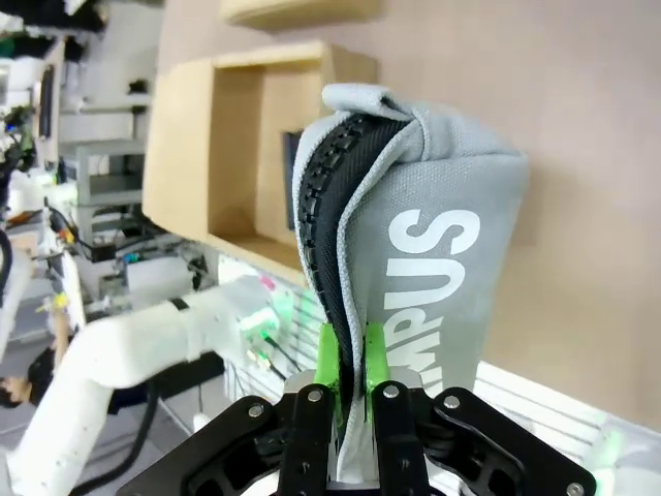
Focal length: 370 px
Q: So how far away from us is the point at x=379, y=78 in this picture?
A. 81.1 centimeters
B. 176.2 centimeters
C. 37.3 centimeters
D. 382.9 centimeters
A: C
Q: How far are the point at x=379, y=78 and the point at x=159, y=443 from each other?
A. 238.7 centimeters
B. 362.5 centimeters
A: B
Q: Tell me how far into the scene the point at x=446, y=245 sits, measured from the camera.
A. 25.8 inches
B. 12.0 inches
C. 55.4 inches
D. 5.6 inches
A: D
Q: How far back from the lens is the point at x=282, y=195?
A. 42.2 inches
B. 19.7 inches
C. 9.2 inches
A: B
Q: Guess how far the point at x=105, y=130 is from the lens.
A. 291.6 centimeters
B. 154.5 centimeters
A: A
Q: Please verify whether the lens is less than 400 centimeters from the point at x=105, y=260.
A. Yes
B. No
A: A
